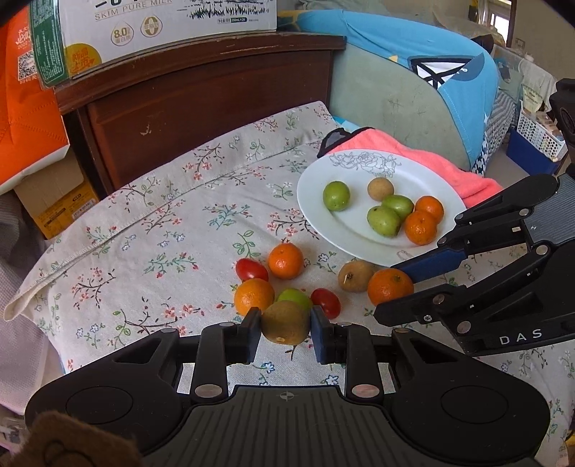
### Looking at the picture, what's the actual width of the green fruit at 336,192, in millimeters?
Roughly 28 mm.

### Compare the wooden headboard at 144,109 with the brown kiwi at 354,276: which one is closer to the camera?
The brown kiwi is closest.

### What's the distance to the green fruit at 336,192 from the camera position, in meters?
Estimated at 0.263 m.

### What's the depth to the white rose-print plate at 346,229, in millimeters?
It's about 256 mm away.

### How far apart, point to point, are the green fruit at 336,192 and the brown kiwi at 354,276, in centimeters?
9.7 cm or so.

